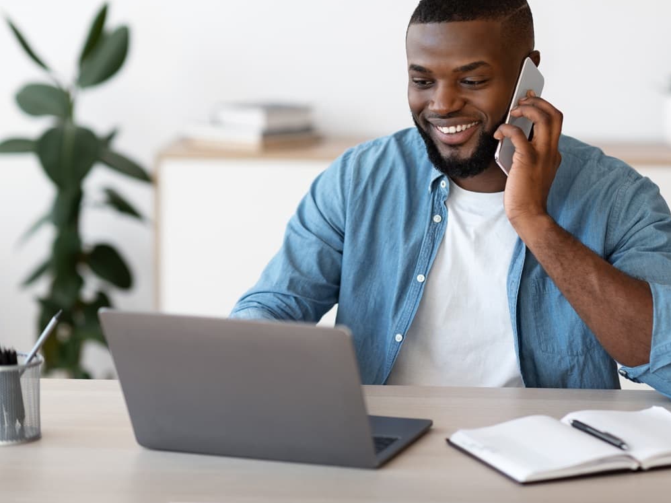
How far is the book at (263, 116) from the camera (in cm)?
319.9
